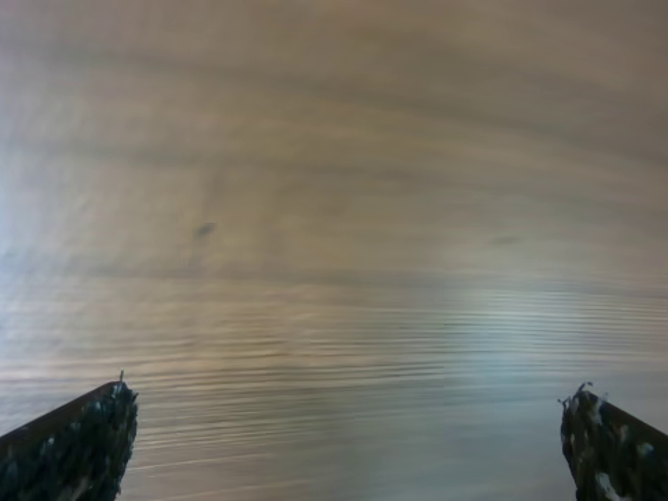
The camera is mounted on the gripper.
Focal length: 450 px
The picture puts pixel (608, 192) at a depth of 296mm.
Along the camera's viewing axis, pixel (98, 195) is 199mm out.
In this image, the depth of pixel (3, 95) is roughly 191mm.
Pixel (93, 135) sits 200mm from the camera.
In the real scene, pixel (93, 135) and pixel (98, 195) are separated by 26mm, point to point.
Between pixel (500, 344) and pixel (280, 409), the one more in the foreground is pixel (280, 409).
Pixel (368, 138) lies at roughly 242mm from the camera.
